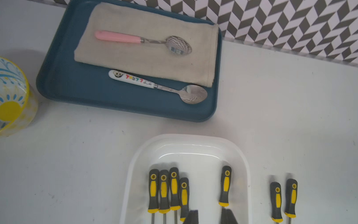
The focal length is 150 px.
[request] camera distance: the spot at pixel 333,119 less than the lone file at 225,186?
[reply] no
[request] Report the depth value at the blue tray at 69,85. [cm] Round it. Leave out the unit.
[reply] 32
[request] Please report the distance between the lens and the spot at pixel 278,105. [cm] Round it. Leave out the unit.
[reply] 32
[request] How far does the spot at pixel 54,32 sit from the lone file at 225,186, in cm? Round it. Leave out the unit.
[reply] 46
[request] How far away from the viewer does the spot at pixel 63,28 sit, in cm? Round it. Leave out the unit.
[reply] 36
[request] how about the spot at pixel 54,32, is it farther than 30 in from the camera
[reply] no
